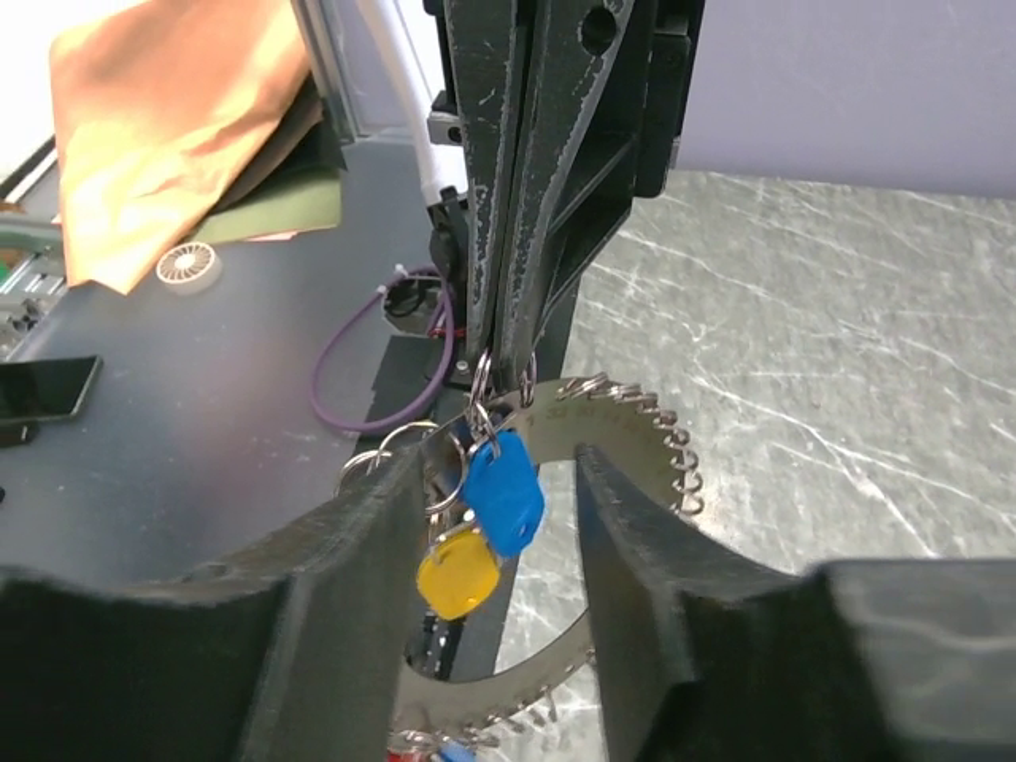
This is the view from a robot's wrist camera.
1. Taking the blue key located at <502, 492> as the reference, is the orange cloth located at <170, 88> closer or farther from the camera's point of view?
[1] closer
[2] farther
2
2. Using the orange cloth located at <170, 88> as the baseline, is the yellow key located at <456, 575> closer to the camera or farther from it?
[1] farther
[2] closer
2
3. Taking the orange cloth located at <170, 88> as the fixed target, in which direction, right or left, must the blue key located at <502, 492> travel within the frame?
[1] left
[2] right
1
